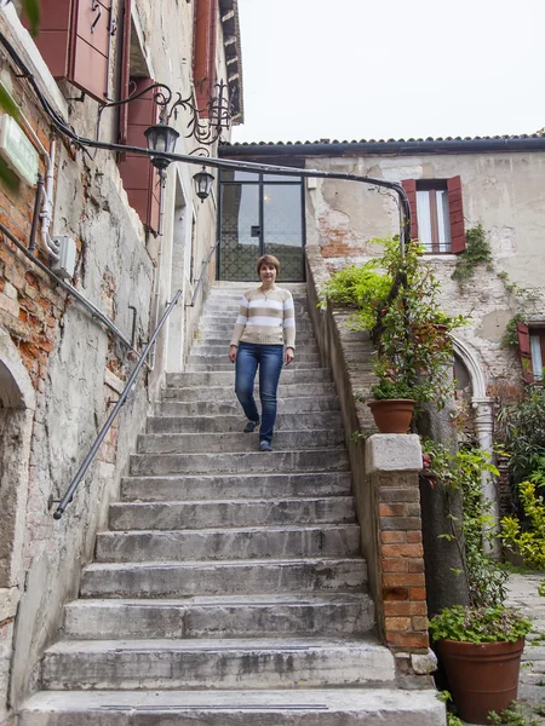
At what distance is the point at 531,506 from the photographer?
3.63m

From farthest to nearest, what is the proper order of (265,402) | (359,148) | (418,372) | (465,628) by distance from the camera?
(359,148)
(265,402)
(418,372)
(465,628)

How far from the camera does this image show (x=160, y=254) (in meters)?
6.04

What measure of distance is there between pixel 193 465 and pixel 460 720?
250 centimetres

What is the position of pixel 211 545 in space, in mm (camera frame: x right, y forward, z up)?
(-390, 3986, -1162)

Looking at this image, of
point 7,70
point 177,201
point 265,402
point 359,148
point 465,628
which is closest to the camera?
point 7,70

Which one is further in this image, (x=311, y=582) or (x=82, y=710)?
(x=311, y=582)

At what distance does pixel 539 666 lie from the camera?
3.94m

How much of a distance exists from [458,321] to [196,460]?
7.20 feet

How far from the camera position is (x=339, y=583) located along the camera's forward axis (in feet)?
12.1

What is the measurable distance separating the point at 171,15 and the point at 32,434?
5983 millimetres

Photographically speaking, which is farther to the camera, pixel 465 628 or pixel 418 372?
pixel 418 372

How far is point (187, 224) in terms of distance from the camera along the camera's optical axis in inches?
314

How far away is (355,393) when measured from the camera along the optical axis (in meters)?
4.09

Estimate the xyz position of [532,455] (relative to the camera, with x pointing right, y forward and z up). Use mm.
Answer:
(4067, 9789, -1450)

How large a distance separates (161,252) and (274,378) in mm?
2023

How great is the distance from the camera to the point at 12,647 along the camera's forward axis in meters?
2.81

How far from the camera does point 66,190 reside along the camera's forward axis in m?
3.45

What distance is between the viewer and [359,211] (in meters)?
12.6

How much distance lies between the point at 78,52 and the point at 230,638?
10.8 feet

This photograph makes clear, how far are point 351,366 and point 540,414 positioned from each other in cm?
676

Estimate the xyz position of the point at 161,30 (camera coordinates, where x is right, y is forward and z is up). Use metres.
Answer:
(-1.14, 6.45, 3.43)
